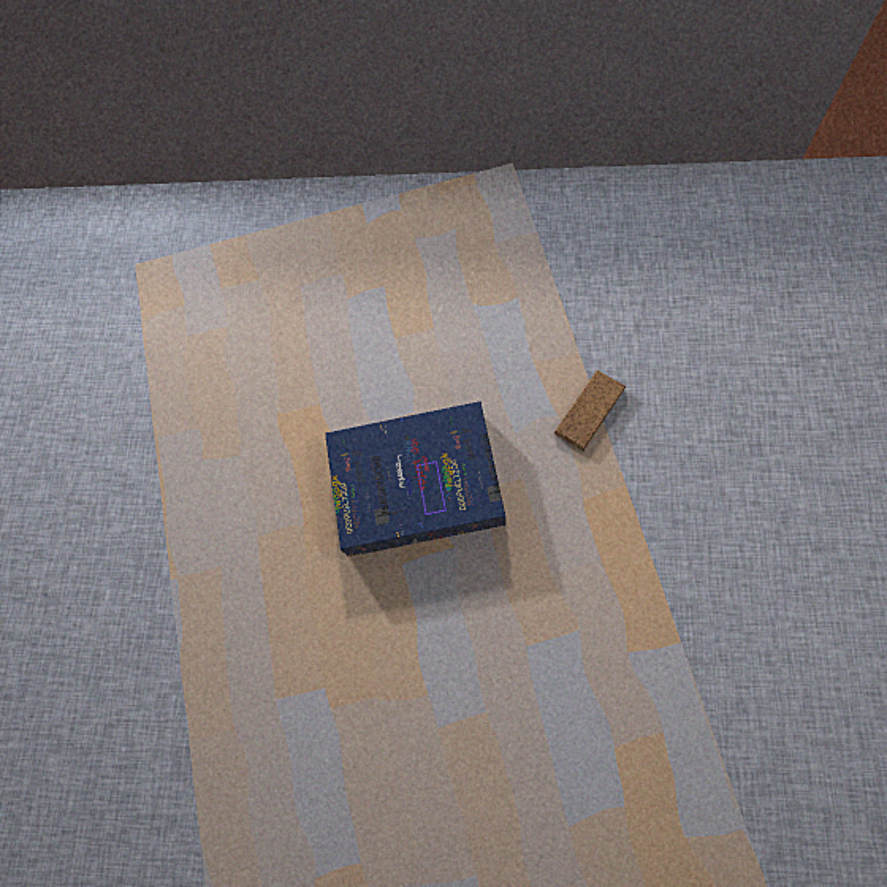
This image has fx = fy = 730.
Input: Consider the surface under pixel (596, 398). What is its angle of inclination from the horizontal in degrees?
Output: ~0°
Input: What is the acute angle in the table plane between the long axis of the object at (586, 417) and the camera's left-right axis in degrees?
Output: ~55°
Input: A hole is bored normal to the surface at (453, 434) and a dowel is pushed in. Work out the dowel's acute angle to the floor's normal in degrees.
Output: ~0°
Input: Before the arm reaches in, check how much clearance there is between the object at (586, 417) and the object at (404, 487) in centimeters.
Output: ~4.7 centimeters
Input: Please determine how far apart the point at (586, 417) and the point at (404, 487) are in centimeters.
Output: ~13.8 centimeters
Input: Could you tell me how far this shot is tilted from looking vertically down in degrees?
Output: ~20°
